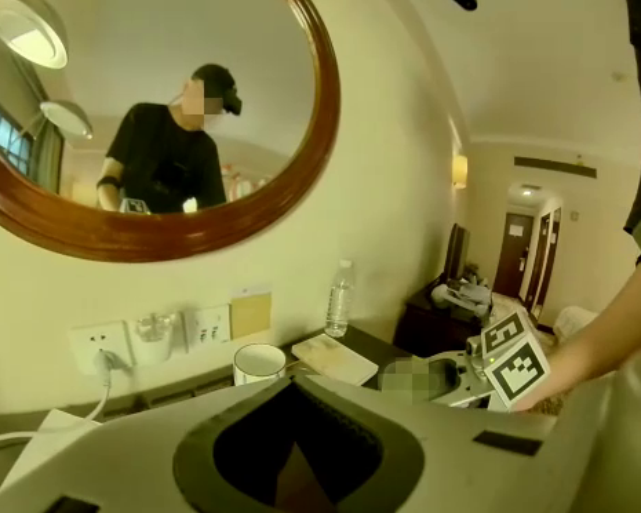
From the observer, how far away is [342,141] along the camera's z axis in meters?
0.563

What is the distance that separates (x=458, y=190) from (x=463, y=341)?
2.038 m

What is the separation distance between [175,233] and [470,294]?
151.6 cm

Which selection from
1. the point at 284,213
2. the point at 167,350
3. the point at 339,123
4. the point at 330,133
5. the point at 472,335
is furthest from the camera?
the point at 472,335

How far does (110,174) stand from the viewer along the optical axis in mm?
193

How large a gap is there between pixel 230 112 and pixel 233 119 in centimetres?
1.4

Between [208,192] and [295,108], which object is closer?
[208,192]

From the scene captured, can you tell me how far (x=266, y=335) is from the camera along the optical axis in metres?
0.464

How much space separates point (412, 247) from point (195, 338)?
45.84 inches

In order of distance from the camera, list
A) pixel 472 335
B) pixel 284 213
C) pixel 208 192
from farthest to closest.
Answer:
pixel 472 335, pixel 284 213, pixel 208 192

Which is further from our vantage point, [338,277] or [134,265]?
[338,277]

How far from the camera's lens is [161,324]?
24.0 centimetres

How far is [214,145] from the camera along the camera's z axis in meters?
0.303

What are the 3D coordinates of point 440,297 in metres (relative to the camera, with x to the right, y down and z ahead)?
(0.695, 0.223, 1.126)

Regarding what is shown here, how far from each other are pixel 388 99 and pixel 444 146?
1.190 meters

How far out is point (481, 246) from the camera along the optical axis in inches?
129.70

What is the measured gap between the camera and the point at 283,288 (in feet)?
1.576

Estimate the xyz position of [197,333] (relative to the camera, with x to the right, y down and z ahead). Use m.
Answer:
(-0.225, 0.142, 0.328)

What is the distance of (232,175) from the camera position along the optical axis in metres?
0.335

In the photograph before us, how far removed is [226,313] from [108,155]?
1.106 feet

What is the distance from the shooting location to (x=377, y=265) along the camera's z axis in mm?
845

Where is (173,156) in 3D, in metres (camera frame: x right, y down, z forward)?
(-0.220, -0.159, 0.256)

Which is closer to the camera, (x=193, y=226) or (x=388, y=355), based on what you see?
(x=193, y=226)
